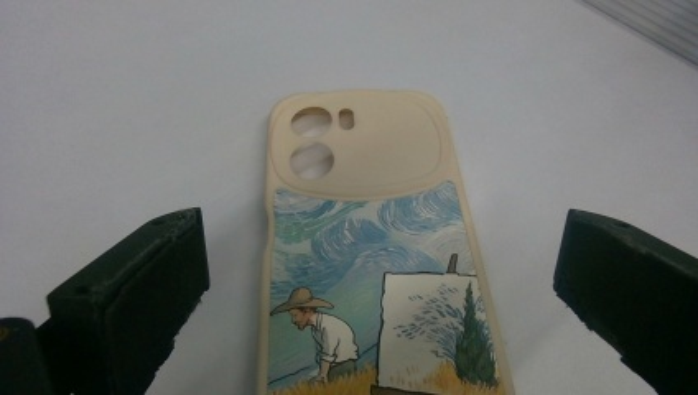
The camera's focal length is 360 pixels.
Give a pixel on a phone case, and its distance along the optical axis in cm.
Answer:
x=374, y=272, 13 cm
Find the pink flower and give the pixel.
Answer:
I don't see the pink flower anywhere in the frame.
Depth of the spot at x=565, y=282 from the viewer, in cm? Use a full sentence.
Answer:
The estimated depth of the spot at x=565, y=282 from the camera is 8 cm.
